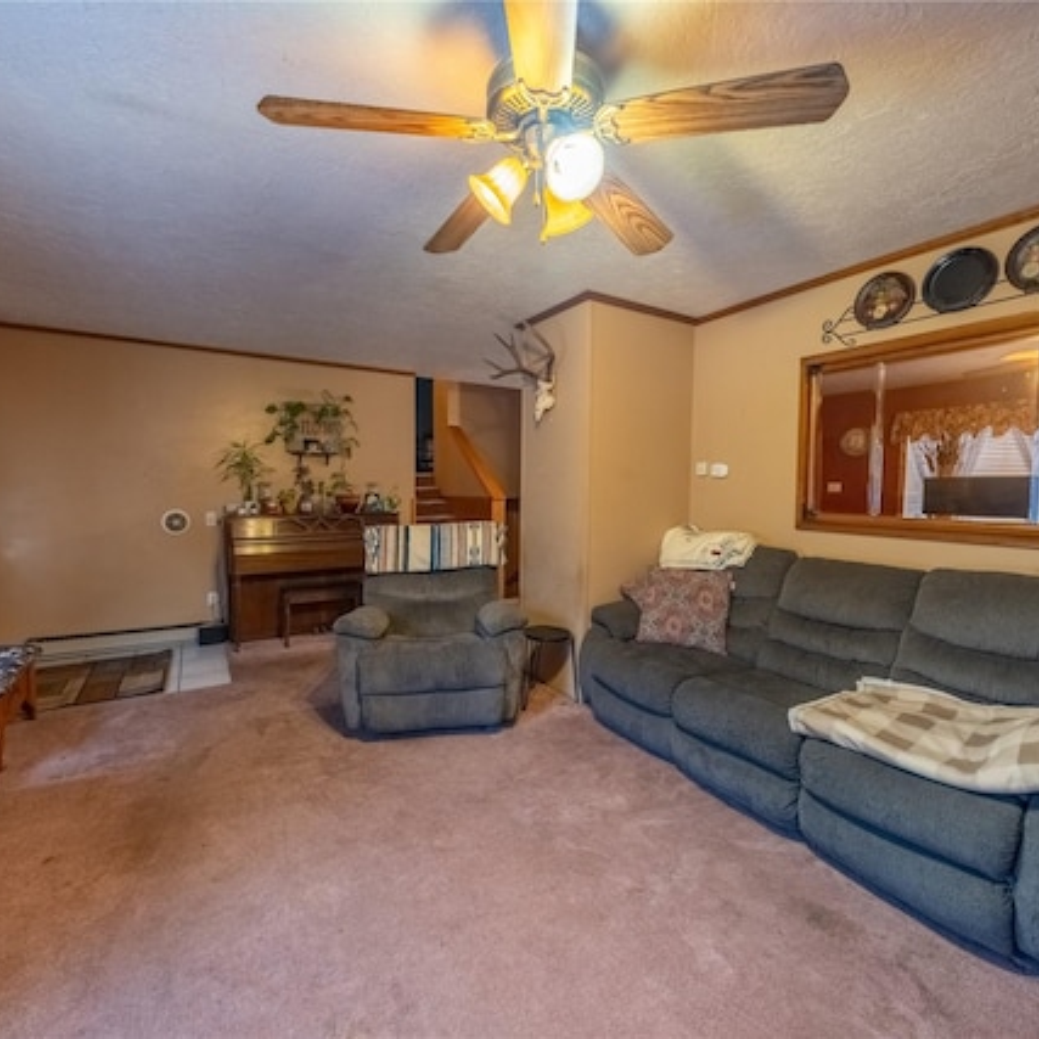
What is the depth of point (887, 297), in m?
2.758
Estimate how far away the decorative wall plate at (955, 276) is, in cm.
248.4
